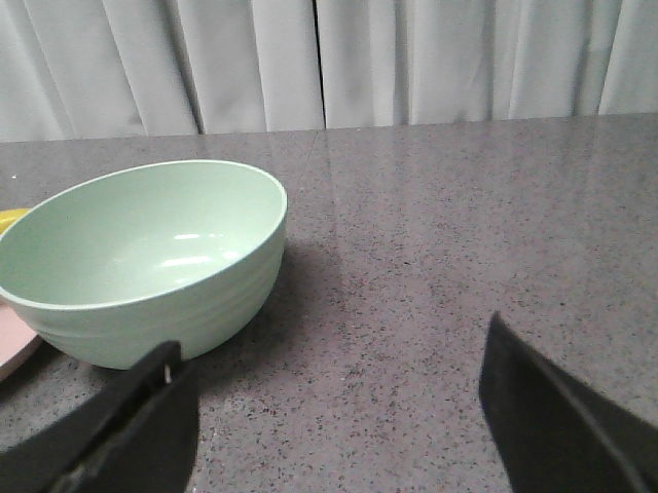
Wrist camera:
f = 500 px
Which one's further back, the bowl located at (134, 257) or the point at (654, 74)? The point at (654, 74) is farther.
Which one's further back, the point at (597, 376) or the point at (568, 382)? The point at (597, 376) is farther.
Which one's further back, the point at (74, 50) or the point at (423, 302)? The point at (74, 50) is farther.
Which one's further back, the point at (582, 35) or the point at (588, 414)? The point at (582, 35) is farther.
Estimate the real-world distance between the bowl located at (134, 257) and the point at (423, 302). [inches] About 9.7 inches.
